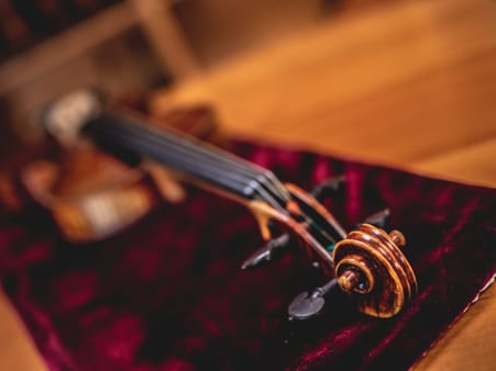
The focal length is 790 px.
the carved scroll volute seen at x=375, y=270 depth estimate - 0.425 metres.
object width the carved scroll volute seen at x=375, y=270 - 0.038 metres.
